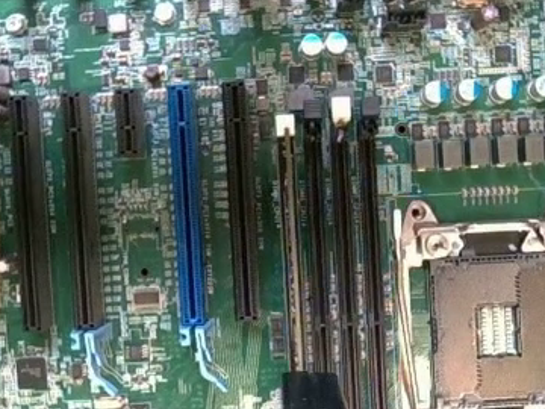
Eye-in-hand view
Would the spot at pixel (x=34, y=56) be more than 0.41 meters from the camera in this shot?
no
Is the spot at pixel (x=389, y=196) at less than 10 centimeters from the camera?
no
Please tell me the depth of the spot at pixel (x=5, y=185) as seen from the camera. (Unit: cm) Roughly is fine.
23 centimeters
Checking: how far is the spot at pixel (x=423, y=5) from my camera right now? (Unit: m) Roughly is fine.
0.23 meters
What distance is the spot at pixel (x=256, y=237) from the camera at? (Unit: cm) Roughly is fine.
23 centimeters
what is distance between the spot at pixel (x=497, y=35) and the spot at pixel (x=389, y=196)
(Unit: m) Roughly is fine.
0.07 meters
